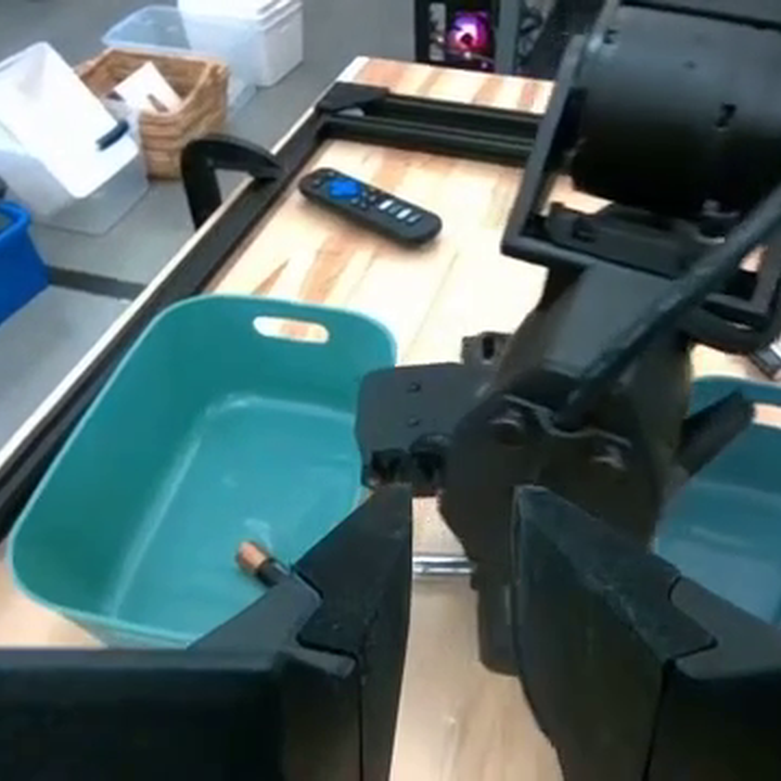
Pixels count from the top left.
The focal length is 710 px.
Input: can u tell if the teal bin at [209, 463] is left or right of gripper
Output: Left
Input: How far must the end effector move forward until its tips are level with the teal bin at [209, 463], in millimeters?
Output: 300 mm
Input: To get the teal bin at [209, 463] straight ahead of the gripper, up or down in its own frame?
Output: Down
